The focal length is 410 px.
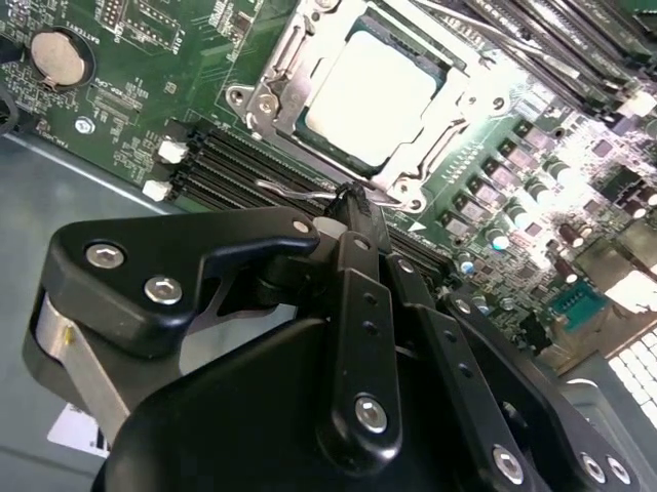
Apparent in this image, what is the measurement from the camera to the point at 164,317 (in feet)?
0.230

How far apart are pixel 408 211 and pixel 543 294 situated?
0.095 m

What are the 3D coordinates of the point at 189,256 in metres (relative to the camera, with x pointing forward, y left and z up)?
(0.085, 0.029, -0.003)

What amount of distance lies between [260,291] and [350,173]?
0.090 metres

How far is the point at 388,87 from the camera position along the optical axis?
0.161 m

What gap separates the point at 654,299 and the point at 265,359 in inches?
7.81

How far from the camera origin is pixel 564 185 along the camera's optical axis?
0.595ft

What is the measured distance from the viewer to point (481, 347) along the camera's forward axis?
10.8cm

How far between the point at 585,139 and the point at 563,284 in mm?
82

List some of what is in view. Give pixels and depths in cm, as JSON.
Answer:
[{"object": "socket", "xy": [364, 97], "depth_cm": 16.3}]

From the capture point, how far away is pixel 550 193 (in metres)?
0.183

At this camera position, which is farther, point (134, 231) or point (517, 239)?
point (517, 239)

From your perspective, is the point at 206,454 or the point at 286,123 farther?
the point at 286,123

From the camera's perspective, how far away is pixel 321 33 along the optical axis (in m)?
0.152

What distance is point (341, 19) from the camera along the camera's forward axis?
0.150 metres

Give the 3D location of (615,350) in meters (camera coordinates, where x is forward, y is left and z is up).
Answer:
(0.197, -0.141, -0.053)

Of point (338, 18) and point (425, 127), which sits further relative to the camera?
point (425, 127)

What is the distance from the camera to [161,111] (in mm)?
175
